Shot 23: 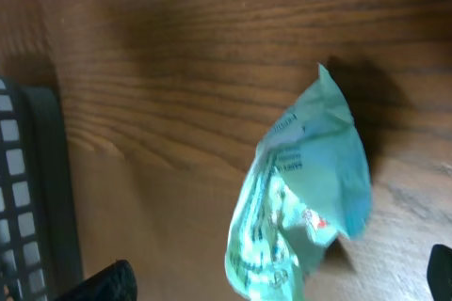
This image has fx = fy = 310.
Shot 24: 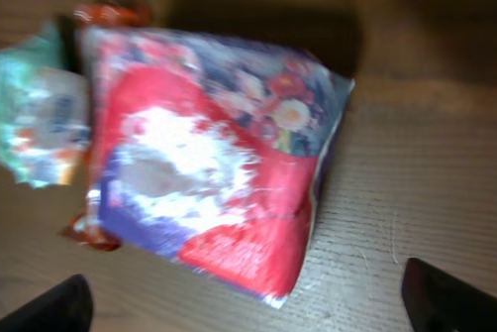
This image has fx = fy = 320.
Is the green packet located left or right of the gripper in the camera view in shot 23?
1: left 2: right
2
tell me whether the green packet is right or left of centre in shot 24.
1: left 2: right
1
